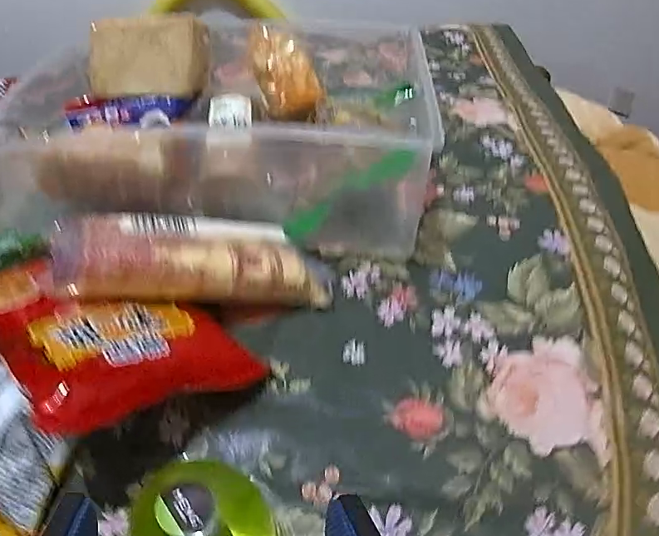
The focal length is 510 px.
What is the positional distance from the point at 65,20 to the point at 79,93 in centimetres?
126.2

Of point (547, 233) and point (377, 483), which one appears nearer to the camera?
point (377, 483)

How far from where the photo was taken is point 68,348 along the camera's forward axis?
0.514ft

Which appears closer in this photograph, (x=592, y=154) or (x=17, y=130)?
(x=17, y=130)

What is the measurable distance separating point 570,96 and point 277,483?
18.50 inches

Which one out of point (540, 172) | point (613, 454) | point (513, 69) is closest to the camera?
point (613, 454)

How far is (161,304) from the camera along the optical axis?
0.201m

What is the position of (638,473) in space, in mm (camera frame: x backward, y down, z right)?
(-166, 69, 128)

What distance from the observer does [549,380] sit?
199mm

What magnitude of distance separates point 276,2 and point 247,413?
54.89 inches

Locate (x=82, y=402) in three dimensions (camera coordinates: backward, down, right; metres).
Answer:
(-0.141, 0.040, -0.075)

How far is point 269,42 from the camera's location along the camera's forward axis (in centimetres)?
27.3

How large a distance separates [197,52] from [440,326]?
22.3 cm

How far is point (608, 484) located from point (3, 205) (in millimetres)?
331

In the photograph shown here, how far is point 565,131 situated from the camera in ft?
1.254

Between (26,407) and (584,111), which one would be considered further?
(584,111)

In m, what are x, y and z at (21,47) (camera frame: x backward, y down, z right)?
(-1.315, -0.761, -0.894)

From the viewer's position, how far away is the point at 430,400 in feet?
0.634

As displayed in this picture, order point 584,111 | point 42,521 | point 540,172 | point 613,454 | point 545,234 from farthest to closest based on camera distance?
point 584,111, point 540,172, point 545,234, point 613,454, point 42,521

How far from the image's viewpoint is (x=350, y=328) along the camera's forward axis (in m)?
0.223

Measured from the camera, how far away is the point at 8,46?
1.302 meters

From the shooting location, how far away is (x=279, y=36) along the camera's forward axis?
10.78 inches

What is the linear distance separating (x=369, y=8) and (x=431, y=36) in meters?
0.897
